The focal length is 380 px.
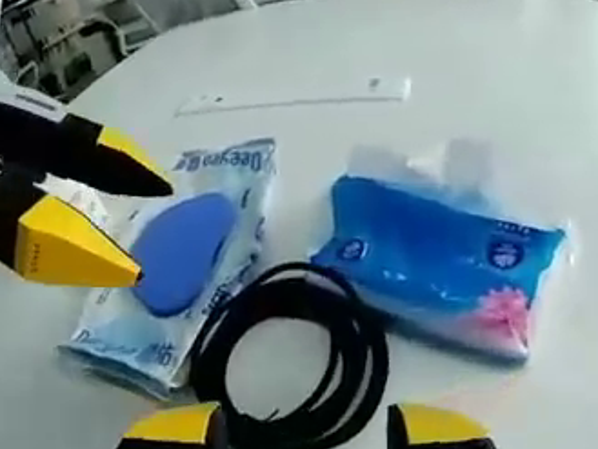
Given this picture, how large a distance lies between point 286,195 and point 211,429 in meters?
0.260

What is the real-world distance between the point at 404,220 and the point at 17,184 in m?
0.192

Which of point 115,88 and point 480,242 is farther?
point 115,88

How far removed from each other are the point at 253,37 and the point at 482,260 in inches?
27.87

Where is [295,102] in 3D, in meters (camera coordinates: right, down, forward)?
(-0.004, -0.151, 0.461)

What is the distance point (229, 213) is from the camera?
1.031 feet

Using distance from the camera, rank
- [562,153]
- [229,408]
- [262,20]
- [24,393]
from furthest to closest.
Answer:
[262,20] > [562,153] > [24,393] > [229,408]

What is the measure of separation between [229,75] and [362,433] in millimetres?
558

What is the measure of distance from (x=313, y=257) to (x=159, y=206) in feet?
0.596

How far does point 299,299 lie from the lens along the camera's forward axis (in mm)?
241

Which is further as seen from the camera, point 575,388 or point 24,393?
point 24,393

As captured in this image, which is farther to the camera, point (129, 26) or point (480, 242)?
point (129, 26)

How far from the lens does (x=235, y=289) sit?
260mm

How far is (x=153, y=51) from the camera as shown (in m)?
0.890

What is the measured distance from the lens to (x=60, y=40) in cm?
363.7

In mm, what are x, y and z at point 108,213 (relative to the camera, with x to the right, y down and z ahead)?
(-208, -13, 382)

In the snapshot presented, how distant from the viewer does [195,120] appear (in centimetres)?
49.2

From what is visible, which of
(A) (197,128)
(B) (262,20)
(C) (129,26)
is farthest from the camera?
(C) (129,26)

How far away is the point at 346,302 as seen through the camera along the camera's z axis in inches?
8.81

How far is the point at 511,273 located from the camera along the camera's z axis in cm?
18.4

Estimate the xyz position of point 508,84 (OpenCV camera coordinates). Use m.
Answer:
(0.254, -0.172, 0.397)

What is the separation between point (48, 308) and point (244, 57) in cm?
53.0

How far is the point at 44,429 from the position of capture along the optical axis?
0.215 m
